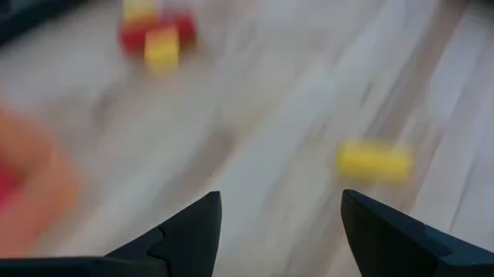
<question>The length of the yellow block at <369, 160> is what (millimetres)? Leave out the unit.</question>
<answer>81</answer>
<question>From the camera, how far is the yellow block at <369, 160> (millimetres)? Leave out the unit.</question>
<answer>274</answer>
